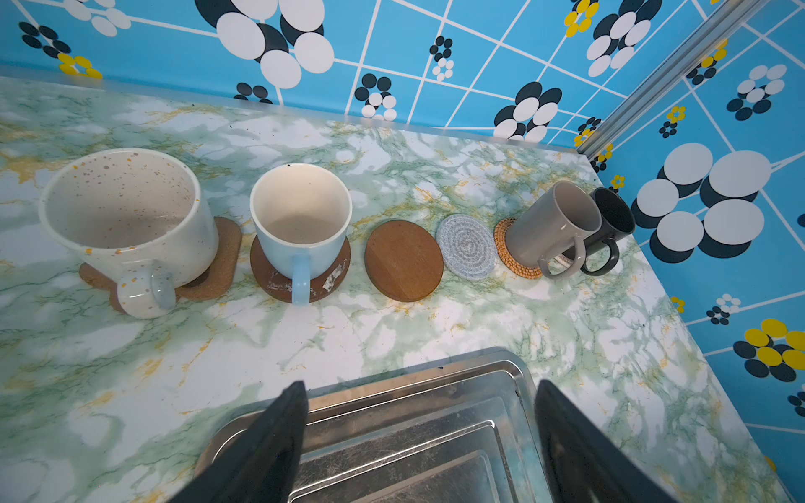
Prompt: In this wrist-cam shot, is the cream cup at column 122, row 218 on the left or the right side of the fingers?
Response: Compared with the jaws, the cream cup at column 122, row 218 is off to the left.

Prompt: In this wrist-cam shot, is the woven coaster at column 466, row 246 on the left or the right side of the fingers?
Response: Compared with the jaws, the woven coaster at column 466, row 246 is off to the right.

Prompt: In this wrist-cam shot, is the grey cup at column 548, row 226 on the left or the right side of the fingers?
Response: Compared with the jaws, the grey cup at column 548, row 226 is off to the right.

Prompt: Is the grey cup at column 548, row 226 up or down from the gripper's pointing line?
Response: In the end effector's frame, pointing straight at the grey cup at column 548, row 226 requires the gripper to move down.

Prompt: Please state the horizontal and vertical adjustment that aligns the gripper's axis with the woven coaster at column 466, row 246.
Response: The in-plane displacement from the gripper axis to the woven coaster at column 466, row 246 amounts to 7.5 cm right and 12.2 cm down.

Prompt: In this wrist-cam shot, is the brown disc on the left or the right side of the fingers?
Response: Compared with the jaws, the brown disc is off to the left.

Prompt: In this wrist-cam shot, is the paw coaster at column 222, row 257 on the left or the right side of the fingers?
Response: Compared with the jaws, the paw coaster at column 222, row 257 is off to the left.

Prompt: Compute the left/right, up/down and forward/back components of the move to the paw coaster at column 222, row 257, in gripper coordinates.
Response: Measured from the fingertips in gripper coordinates, the paw coaster at column 222, row 257 lies 21.1 cm left, 7.0 cm down and 20.3 cm forward.

